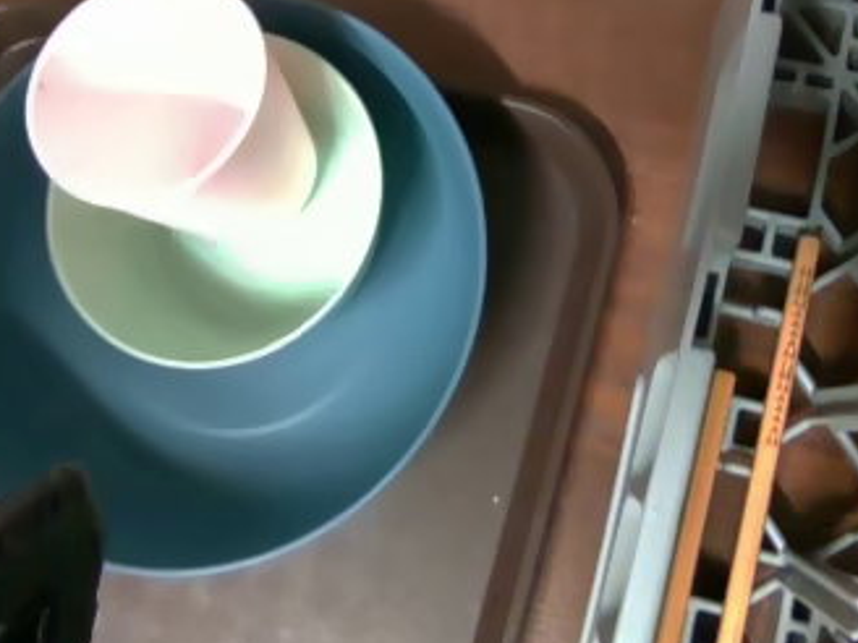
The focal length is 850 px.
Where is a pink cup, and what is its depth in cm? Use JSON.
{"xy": [171, 137], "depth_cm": 27.8}
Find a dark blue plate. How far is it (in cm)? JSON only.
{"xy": [239, 453], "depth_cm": 31.3}
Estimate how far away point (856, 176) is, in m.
0.31
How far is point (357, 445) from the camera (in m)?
0.29
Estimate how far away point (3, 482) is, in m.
0.28
